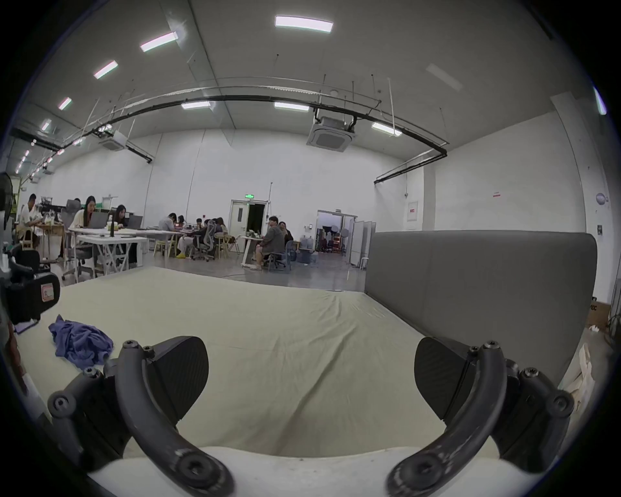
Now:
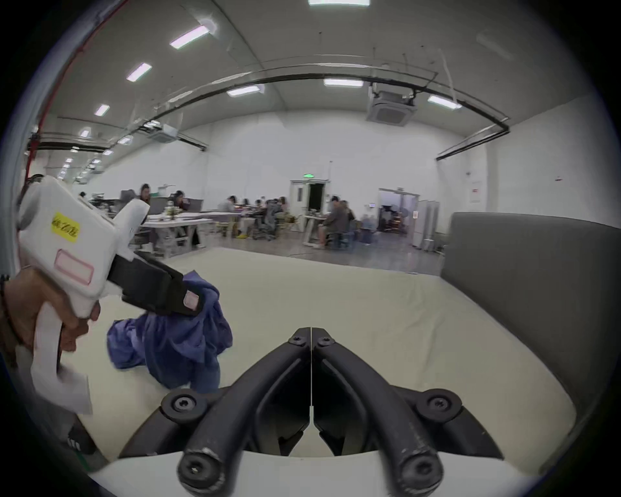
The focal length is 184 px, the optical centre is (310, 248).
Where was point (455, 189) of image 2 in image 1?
[392, 209]
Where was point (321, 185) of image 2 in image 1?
[262, 206]
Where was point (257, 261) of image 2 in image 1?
[187, 281]
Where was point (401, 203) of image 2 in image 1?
[341, 223]
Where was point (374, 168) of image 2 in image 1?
[313, 190]
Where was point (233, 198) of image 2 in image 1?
[173, 216]
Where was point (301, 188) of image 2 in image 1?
[241, 208]
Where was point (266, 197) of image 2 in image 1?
[206, 217]
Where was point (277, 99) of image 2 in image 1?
[226, 117]
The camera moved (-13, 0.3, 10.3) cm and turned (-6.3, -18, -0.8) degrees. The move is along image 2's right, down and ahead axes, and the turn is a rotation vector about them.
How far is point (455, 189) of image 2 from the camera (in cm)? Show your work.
Match in image 1: (392, 209)
Lens distortion: too large to triangulate
Depth by eye ≈ 602.6 cm
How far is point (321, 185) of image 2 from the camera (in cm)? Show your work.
Match in image 1: (262, 206)
Lens distortion: small
Without the rotation = (262, 206) rotated by (6.3, 18, 0.8) degrees = (321, 185)
Disparity in x = 321 − 321 = 0 px, too small to triangulate
Depth by eye ≈ 694.7 cm
